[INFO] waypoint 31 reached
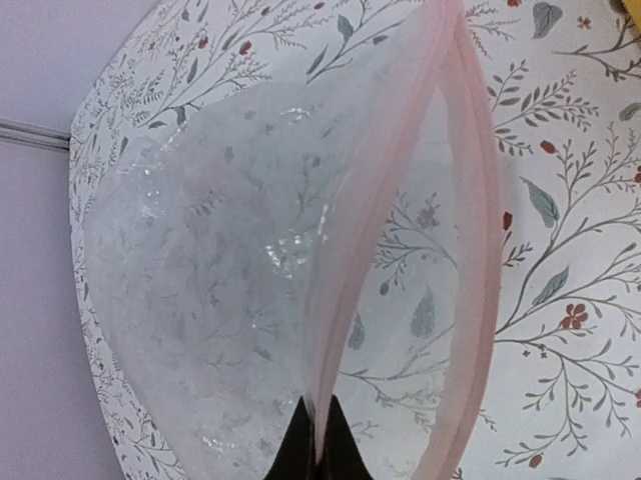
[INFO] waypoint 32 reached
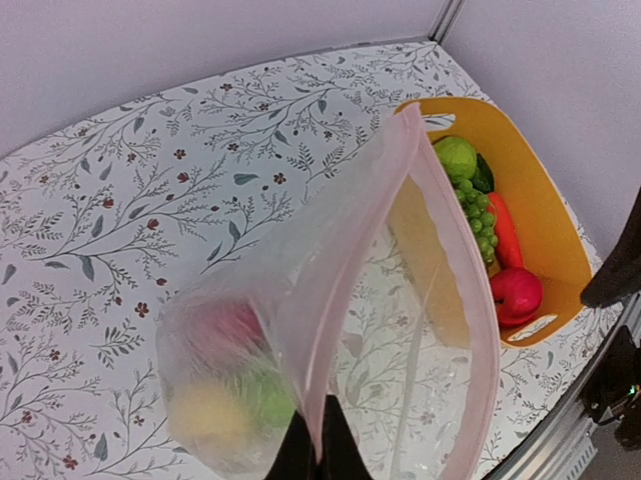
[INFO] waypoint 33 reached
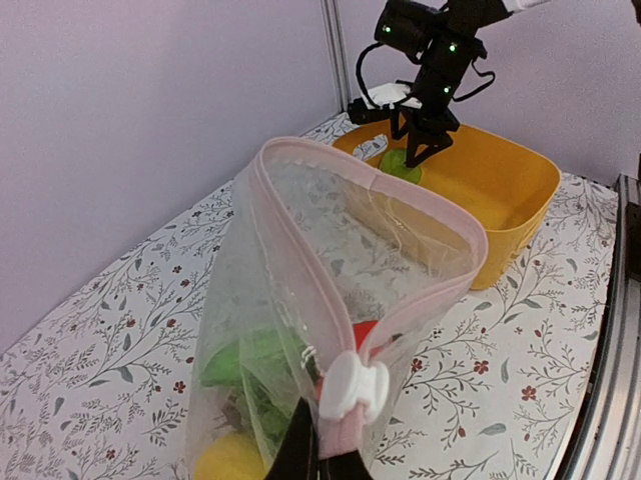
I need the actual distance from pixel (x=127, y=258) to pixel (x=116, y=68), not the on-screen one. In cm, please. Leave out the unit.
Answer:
34
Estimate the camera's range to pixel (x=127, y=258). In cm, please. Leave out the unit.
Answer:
56
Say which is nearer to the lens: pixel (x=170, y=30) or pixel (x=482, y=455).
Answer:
pixel (x=482, y=455)
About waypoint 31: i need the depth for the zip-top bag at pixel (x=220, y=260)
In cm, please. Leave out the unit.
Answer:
27
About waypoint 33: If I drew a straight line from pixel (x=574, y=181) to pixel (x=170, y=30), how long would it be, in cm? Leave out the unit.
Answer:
80
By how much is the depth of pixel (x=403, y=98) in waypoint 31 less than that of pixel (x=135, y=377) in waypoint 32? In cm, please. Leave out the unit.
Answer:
11
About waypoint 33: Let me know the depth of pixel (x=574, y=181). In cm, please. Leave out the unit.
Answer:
53
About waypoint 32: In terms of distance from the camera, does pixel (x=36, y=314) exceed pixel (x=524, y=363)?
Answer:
no
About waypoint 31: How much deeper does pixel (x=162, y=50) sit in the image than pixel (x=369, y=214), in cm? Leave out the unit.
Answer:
15
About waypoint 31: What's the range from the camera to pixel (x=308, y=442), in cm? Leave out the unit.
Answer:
7
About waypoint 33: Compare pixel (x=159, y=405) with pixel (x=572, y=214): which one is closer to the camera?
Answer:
pixel (x=159, y=405)
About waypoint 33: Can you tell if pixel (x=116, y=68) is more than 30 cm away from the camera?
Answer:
yes
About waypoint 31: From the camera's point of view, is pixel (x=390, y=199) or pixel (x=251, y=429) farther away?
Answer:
pixel (x=251, y=429)
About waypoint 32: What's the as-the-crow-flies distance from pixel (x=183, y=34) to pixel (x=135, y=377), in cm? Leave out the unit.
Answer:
46
